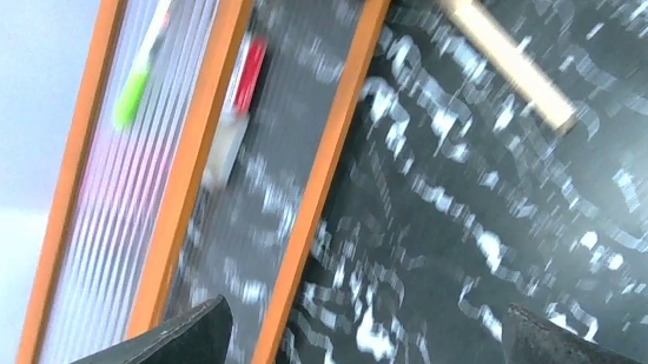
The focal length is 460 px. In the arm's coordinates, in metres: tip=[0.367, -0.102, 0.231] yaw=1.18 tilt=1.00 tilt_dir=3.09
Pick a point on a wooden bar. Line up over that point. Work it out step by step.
Wooden bar: at (87, 104)
Going straight down, the gripper lands at: (503, 287)
Error right in the image ≈ -0.273 m
Error up in the image ≈ 0.136 m
Image right, in the arm's axes = (cos(yaw), sin(yaw)) = (cos(1.18), sin(1.18)) = (0.381, 0.925)
Image up, in the arm's axes = (-sin(yaw), cos(yaw)) = (-0.925, 0.381)
Move = error right × image right + error up × image up = -0.273 × (0.381, 0.925) + 0.136 × (-0.925, 0.381) = (-0.230, -0.201) m
New position = tip + move = (0.367, -0.102) + (-0.230, -0.201) = (0.137, -0.303) m
Length of the move = √((-0.230)² + (-0.201)²) = 0.305 m
Lined up to begin with (within 0.02 m)? 0.305 ≥ 0.02, so no
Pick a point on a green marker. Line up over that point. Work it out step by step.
Green marker: at (126, 105)
Going straight down, the gripper lands at: (503, 287)
Error right in the image ≈ -0.223 m
Error up in the image ≈ 0.126 m
Image right, in the arm's axes = (cos(yaw), sin(yaw)) = (cos(1.18), sin(1.18)) = (0.381, 0.925)
Image up, in the arm's axes = (-sin(yaw), cos(yaw)) = (-0.925, 0.381)
Move = error right × image right + error up × image up = -0.223 × (0.381, 0.925) + 0.126 × (-0.925, 0.381) = (-0.202, -0.158) m
New position = tip + move = (0.367, -0.102) + (-0.202, -0.158) = (0.165, -0.260) m
Length of the move = √((-0.202)² + (-0.158)²) = 0.256 m
Lined up to begin with (within 0.02 m)? 0.256 ≥ 0.02, so no
